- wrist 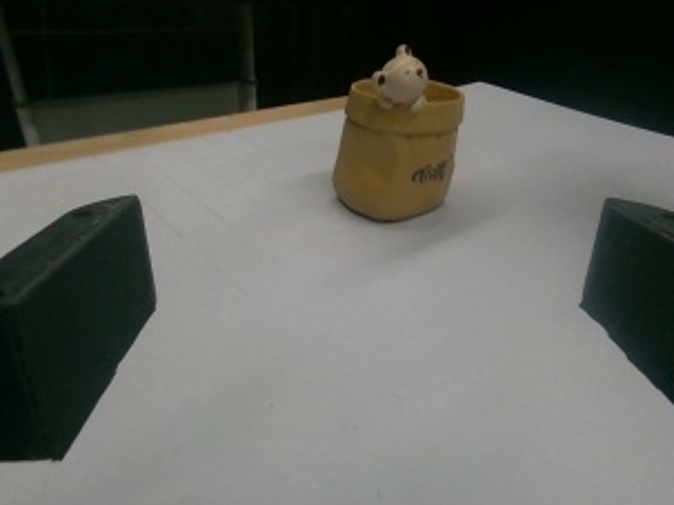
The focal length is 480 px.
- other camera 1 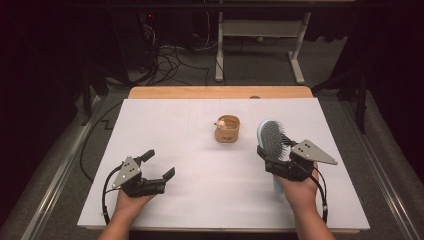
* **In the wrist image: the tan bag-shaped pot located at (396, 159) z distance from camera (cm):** 29.5
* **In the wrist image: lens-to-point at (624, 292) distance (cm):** 8.6
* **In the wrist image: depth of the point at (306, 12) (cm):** 218.4
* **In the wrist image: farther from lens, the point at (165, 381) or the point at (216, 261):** point at (216, 261)
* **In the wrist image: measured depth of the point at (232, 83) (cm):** 183.5
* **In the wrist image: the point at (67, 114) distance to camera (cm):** 154.3
